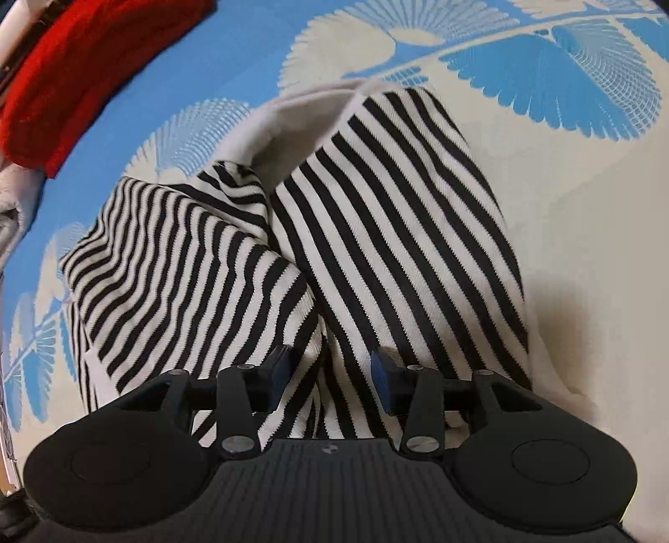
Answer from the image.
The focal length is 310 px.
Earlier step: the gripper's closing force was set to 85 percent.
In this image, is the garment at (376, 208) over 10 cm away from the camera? Yes
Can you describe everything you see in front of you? A crumpled black-and-white striped piece of clothing or cloth lies on a blue and cream fabric with a leaf-like pattern. A red fabric item and some other things are at the upper left. My black two-fingered gripper is at the bottom of the view, right by the striped fabric.
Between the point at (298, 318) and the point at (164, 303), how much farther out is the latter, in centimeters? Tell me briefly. About 3.1 cm.
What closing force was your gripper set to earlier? It was set to 85 percent.
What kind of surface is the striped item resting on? It is resting on a blue and cream fabric printed with a leaf-like pattern.
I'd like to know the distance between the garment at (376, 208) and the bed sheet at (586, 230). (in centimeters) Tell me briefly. It's about 14.3 cm.
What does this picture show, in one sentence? It shows a black gripper positioned at a crumpled striped cloth item that is lying on a patterned blue and cream fabric.
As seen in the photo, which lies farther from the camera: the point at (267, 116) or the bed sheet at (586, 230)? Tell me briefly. The point at (267, 116) sits farther back.
